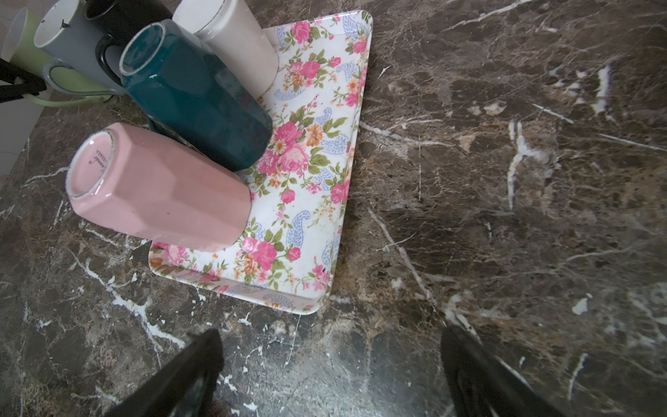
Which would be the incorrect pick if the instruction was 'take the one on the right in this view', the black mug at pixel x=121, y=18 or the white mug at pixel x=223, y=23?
The black mug

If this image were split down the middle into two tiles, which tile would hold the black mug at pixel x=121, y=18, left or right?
Left

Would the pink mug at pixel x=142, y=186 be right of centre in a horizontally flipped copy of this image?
Yes

